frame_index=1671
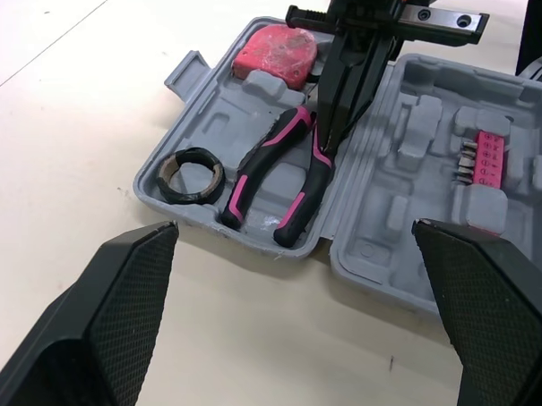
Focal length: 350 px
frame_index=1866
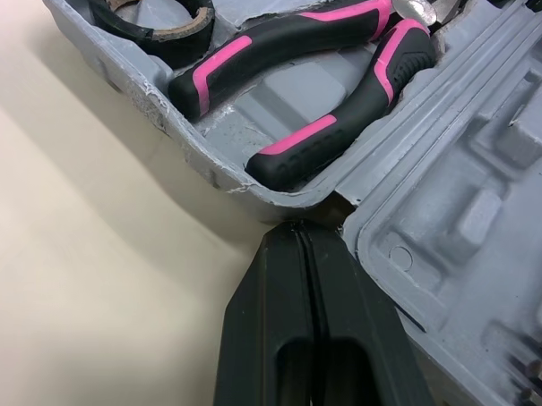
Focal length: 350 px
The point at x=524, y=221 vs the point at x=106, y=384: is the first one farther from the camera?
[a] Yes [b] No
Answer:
a
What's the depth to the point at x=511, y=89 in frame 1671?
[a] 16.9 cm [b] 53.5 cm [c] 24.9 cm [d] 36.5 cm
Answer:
c
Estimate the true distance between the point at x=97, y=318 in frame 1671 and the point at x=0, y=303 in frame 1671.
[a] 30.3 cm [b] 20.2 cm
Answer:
b
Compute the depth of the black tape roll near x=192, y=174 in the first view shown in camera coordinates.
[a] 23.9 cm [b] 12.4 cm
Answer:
a
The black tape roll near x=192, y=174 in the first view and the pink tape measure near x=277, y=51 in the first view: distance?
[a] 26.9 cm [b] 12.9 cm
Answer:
b
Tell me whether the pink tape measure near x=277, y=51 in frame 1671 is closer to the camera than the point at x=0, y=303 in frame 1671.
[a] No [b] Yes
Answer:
a
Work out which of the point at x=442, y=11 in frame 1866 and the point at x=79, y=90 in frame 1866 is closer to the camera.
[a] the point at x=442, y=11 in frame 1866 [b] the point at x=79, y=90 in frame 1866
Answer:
b
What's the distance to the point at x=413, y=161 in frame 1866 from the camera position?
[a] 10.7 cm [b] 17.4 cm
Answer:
a
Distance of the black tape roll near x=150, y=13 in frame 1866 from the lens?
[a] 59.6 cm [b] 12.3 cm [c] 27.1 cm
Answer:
b
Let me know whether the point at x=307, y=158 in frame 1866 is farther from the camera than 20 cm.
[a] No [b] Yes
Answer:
a
